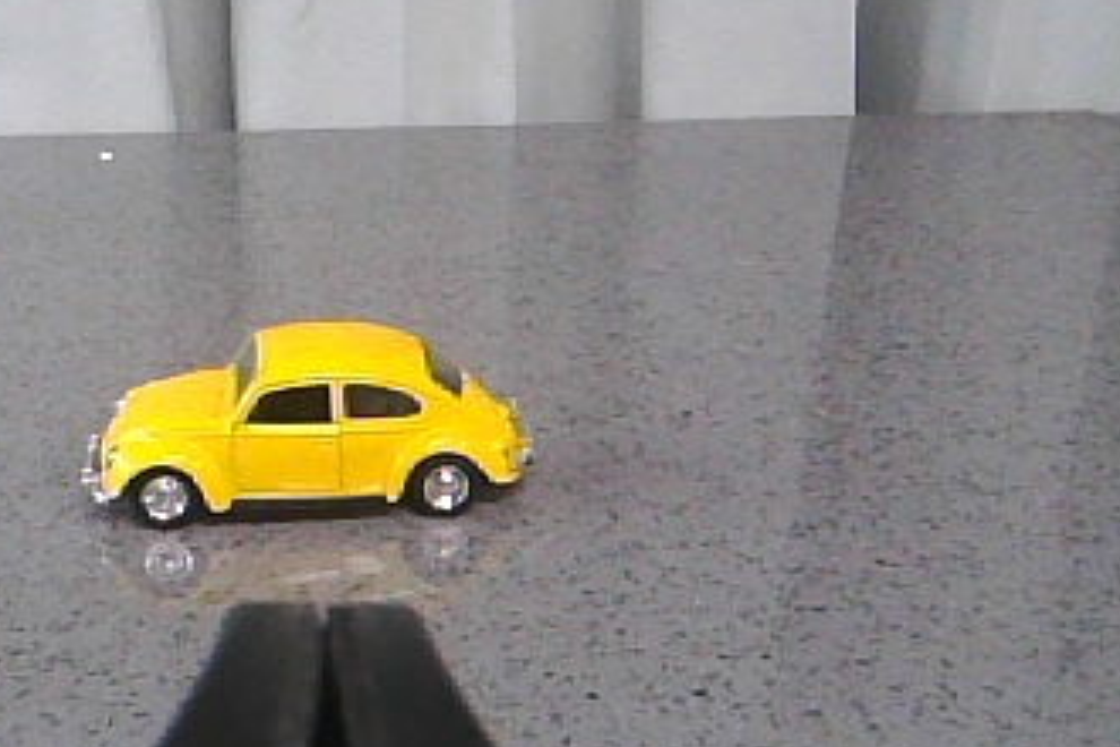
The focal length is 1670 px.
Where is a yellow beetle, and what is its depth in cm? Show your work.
Pixel: (327, 409)
Edges: (104, 431), (518, 412)
Apparent size = sqrt((518 - 104)^2 + (431 - 412)^2) = 414 px
Real size ≈ 10.5 cm
Depth = focal length * real size / apparent size = 1670 * 10.5 / 414 = 42.4 cm
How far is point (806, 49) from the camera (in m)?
0.741
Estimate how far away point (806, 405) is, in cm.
47.2
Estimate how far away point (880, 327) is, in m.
0.525
